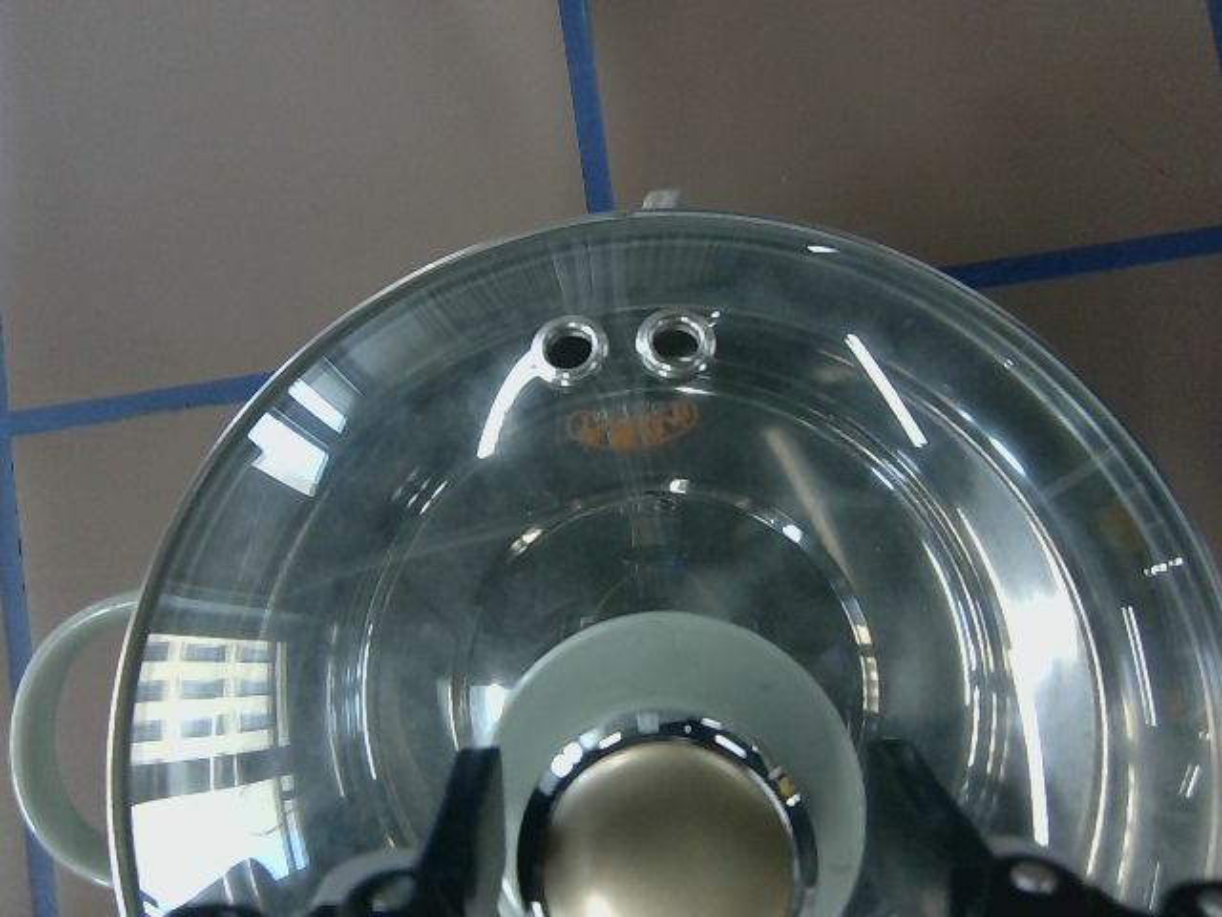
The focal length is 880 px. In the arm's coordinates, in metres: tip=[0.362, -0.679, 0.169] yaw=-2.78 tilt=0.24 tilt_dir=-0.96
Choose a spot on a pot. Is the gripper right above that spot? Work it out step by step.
Pot: at (673, 430)
Where the gripper would land: (682, 784)
Gap right in the picture ~ 0.000 m
Gap up in the picture ~ 0.072 m
Picture right, in the arm's axes = (cos(yaw), sin(yaw)) = (cos(-2.78), sin(-2.78)) = (-0.935, -0.354)
Picture up, in the arm's axes = (-sin(yaw), cos(yaw)) = (0.354, -0.935)
Move = gap right * picture right + gap up * picture up = 0.000 * (-0.935, -0.354) + 0.072 * (0.354, -0.935) = (0.025, -0.067) m
Goal = tip + move = (0.362, -0.679) + (0.025, -0.067) = (0.387, -0.746) m
Length of the move = sqrt(0.025**2 + (-0.067)**2) = 0.072 m
Lined up (within 0.02 m)? 0.072 >= 0.02, so no
